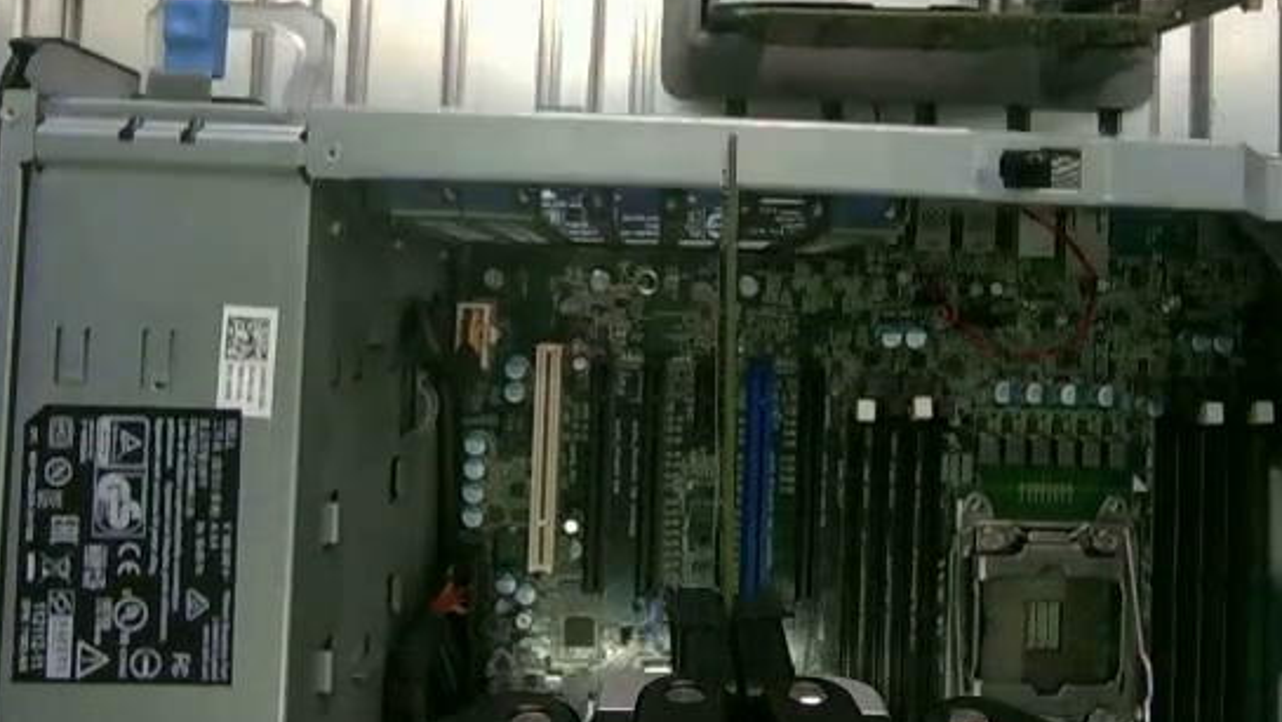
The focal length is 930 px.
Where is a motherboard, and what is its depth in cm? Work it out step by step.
Pixel: (878, 417)
Endpoints: (461, 443), (1154, 480)
Size in the image = sqrt((1154 - 461)**2 + (480 - 443)**2) = 694 px
Physical size ~ 27.3 cm
Distance = focal length * physical size / size in the image = 930 * 27.3 / 694 = 36.6 cm
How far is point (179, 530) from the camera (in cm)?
21.3
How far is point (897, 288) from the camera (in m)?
0.37
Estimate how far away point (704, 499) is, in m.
0.36
